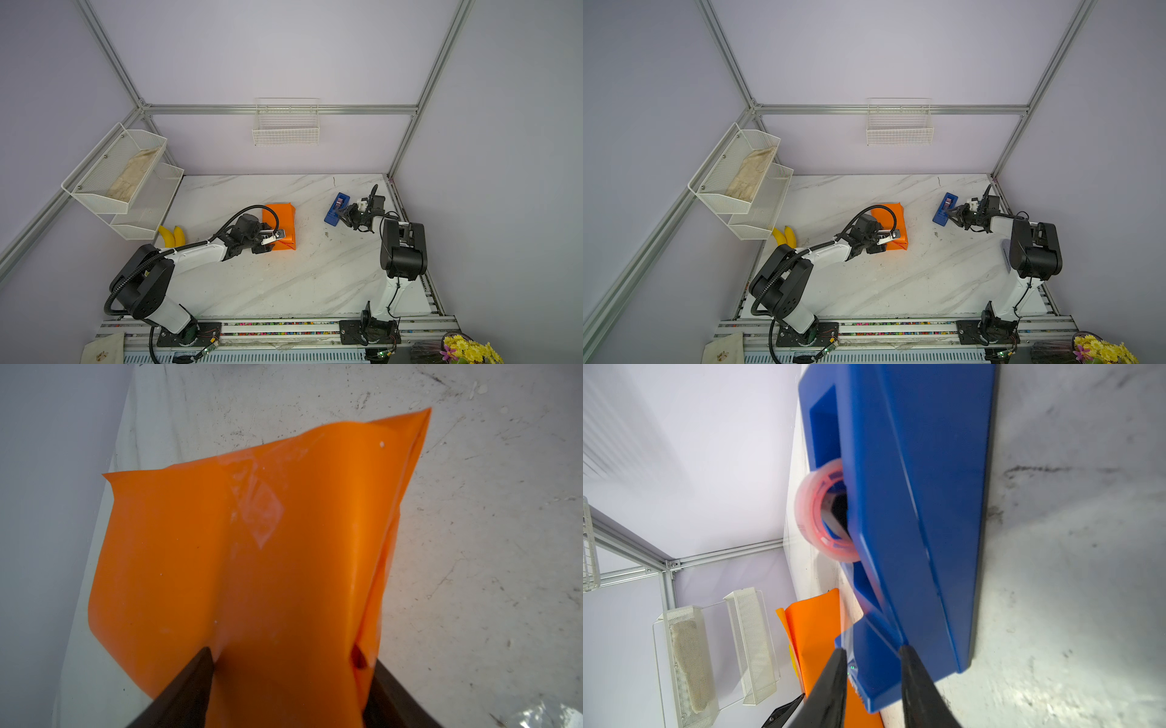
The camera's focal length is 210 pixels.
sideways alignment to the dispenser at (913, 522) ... right by 0.017 meters
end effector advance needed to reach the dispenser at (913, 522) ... 0.009 meters
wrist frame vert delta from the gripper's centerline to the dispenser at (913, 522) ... up by 0.059 meters
